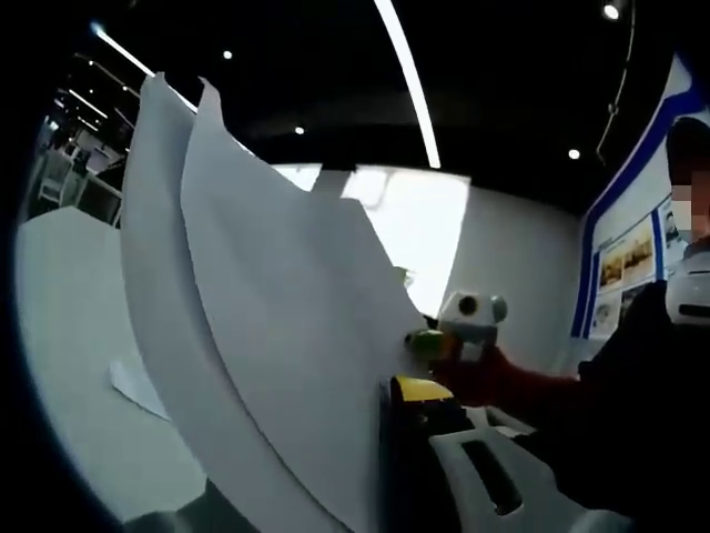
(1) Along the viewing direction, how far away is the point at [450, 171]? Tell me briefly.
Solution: 279 cm, roughly.
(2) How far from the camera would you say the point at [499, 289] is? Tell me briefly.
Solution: 219 cm, roughly.
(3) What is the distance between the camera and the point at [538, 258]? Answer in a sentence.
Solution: It's about 210 cm away.
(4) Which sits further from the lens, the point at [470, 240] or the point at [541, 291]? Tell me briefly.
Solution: Farther: the point at [470, 240]
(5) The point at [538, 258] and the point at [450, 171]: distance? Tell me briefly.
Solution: Looks like 156 cm.
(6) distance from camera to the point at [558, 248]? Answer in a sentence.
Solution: It's 202 cm away.
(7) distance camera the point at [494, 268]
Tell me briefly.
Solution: Around 227 cm.
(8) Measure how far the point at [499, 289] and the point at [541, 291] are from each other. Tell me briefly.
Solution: Roughly 49 cm in a straight line.
